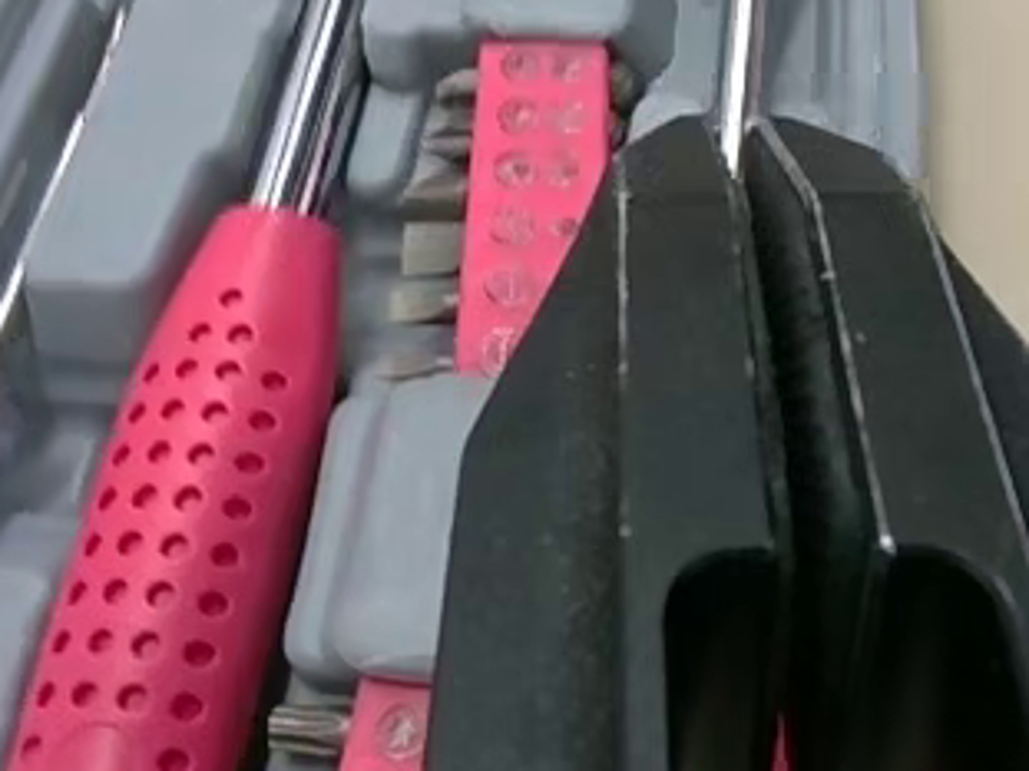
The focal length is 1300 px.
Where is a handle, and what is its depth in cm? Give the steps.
Position in the image: (177, 587)
Edges: (58, 600), (270, 664)
Apparent size = sqrt((270 - 58)**2 + (664 - 600)**2) = 221 px
True size ~ 2.1 cm
Distance = focal length * true size / apparent size = 1300 * 2.1 / 221 = 12.4 cm
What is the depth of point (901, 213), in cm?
7.6
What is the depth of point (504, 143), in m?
0.156
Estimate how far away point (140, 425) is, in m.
0.135
